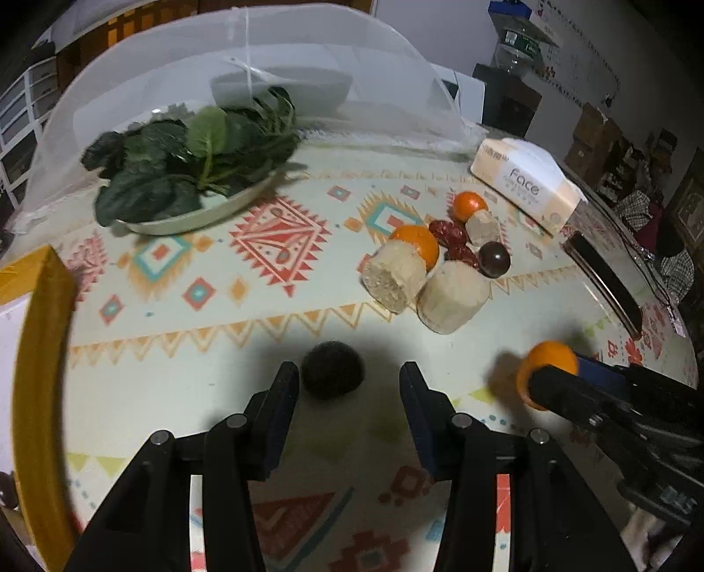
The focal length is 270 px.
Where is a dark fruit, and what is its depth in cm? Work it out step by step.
Location: (331, 370)
Endpoints: (302, 380), (360, 357)
Size in the image = √((360 − 302)² + (380 − 357)²) = 62 px
True size ≈ 2.7 cm
Distance from the camera = focal length × true size / size in the image = 270 × 2.7 / 62 = 11.8 cm
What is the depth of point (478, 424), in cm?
6.9
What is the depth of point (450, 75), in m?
0.614
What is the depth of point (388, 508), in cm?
9.5
